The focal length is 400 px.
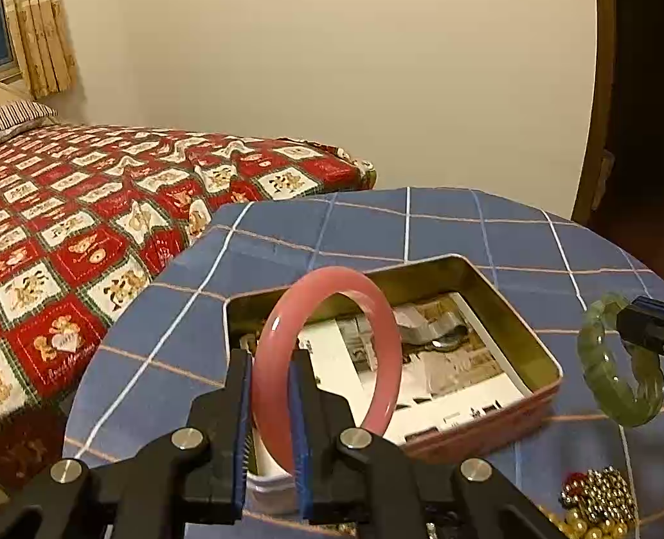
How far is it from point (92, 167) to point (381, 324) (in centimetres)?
83.9

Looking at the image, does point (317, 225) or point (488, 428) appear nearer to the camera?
point (488, 428)

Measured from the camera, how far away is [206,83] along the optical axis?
73.12 inches

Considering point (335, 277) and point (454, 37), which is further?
point (454, 37)

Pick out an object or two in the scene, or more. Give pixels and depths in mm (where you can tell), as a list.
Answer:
- open metal tin (542, 353): 235 mm
- pink bangle (358, 289)

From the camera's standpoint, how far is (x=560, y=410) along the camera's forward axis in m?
0.245

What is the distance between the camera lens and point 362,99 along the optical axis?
1499 millimetres

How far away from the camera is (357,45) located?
1.369 meters

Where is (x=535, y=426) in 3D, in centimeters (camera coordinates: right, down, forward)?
(14.3, 10.6, 23.0)

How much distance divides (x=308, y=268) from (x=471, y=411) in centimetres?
21.3

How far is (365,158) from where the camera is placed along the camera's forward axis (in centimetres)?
164.5

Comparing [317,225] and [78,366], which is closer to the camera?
[78,366]

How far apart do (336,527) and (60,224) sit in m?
0.537

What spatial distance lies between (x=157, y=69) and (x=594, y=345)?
8.146 ft

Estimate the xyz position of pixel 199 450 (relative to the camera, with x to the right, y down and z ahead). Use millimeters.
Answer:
(-24, 35, 68)

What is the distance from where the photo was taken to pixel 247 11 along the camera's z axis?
4.922 feet

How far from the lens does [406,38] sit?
4.140 ft

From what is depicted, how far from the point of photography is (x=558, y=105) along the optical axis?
110.8 centimetres
